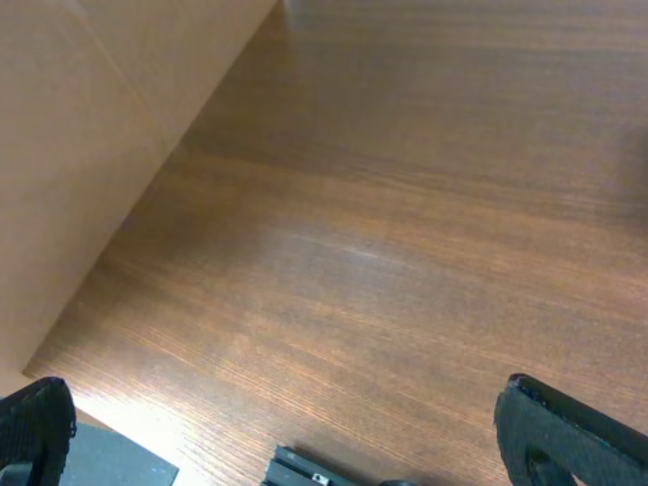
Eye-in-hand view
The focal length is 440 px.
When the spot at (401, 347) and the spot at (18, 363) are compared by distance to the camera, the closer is the spot at (401, 347).
